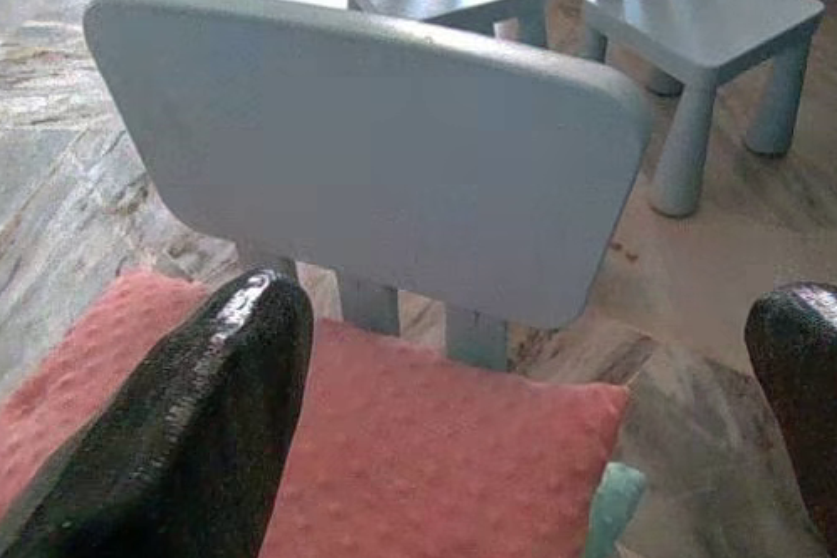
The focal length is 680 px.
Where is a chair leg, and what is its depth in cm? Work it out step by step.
Location: (676, 180)
Edge pixels: (664, 146), (705, 154)
Size in pixels = √((705 - 664)² + (154 - 146)²) = 42 px
True size ≈ 6.8 cm
Depth = focal length · true size / size in pixels = 680 · 6.8 / 42 = 110.1 cm
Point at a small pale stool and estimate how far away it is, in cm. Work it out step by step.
Location: (703, 17)
Edge pixels: (584, 41), (815, 28)
Size in pixels = √((815 - 584)² + (41 - 28)²) = 231 px
True size ≈ 37.1 cm
Depth = focal length · true size / size in pixels = 680 · 37.1 / 231 = 109.2 cm
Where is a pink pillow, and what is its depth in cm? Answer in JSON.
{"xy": [428, 532], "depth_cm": 37.9}
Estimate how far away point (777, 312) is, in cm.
9.6
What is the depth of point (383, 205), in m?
0.440
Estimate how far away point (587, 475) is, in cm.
40.4
